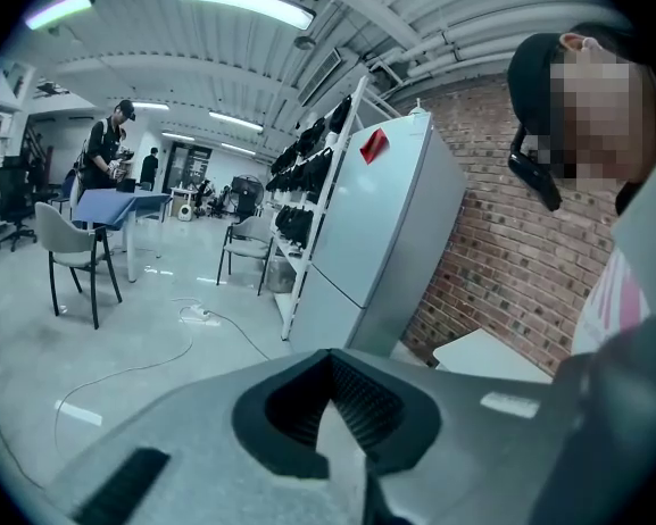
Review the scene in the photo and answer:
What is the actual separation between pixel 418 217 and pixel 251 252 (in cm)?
153.4

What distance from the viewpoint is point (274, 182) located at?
7.040ft

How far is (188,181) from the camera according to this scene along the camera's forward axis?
3863 millimetres

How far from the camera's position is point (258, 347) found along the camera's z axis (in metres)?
1.101

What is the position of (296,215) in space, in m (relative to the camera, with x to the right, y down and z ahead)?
(-0.233, -0.349, 1.227)

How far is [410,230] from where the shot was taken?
2.183 ft

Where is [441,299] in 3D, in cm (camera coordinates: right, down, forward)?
(69.6, 22.4, 92.7)

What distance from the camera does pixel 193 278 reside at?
1.559 meters

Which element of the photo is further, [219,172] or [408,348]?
[219,172]

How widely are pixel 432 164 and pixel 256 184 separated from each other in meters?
4.726

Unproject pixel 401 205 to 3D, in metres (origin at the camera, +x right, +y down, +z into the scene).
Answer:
(0.272, -0.212, 0.588)

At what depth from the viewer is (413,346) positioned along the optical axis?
1.018 meters

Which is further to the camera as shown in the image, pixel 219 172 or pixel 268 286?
pixel 219 172

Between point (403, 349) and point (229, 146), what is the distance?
227.81 inches

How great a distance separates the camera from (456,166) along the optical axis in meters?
0.689

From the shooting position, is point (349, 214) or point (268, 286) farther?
point (268, 286)

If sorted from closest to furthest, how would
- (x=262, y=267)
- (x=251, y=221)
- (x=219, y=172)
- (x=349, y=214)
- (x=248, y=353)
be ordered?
(x=349, y=214), (x=248, y=353), (x=251, y=221), (x=262, y=267), (x=219, y=172)

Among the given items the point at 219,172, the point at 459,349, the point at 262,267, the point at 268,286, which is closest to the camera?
the point at 459,349

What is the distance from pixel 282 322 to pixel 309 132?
1.743 m

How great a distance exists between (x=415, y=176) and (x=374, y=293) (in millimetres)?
491

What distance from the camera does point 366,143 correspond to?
0.722 meters

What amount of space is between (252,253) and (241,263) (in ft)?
2.922

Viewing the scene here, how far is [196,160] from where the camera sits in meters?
3.789
